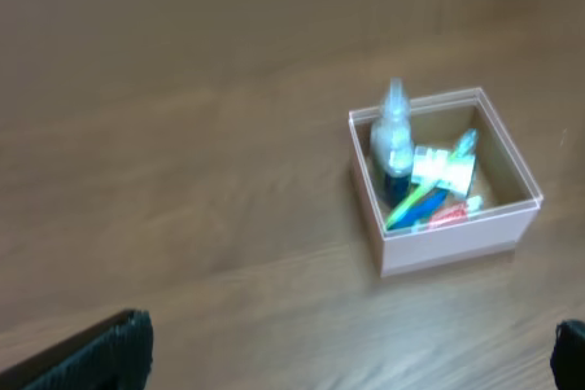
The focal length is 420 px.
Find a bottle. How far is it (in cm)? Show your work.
Pixel: (393, 147)
Edges: (371, 144), (411, 140)
Size in pixels = √((411 − 371)² + (144 − 140)²) = 40 px
Actual size ≈ 4.8 cm
Distance from the camera = focal length × actual size / size in pixels = 420 × 4.8 / 40 = 50.4 cm
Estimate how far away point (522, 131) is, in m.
0.67
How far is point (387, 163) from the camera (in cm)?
51.0
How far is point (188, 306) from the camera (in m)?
0.52
